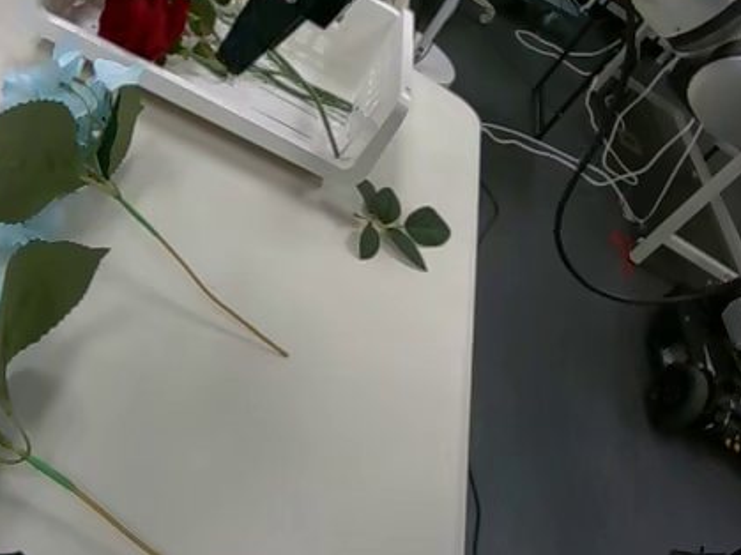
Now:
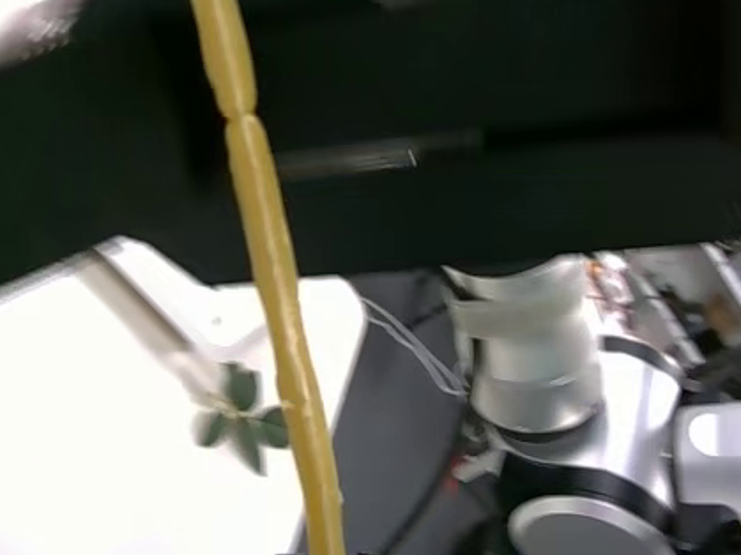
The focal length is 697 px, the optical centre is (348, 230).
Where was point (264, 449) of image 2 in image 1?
[423, 249]
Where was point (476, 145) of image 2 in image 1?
moved
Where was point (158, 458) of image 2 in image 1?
[327, 276]
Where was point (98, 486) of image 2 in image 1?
[284, 307]
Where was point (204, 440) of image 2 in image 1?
[363, 254]
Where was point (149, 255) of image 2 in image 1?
[257, 116]
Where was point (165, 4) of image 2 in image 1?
moved
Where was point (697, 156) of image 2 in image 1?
moved
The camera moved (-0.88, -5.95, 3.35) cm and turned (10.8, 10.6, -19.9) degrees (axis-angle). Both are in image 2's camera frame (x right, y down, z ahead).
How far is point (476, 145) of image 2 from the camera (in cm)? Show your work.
Match in image 1: it moved, so can't triangulate
Estimated depth ~ 10.4 cm
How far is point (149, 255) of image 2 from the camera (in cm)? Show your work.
Match in image 1: (257, 116)
Lens distortion: small
Corrected for the turn = (257, 116) rotated by (-10.8, -10.6, 19.9) degrees = (149, 197)
Shift in y = 197 - 255 = -58 px
Pixels from centre = 197 - 230 = -33 px
Depth = (focal length * move down - pixels from centre * move ahead) / shift = (697 * (-5.95) - (-33) * 3.35) / (-58) = (-4147.15 - (-110.55)) / (-58) = -4036.6 / (-58) = 69.6 cm
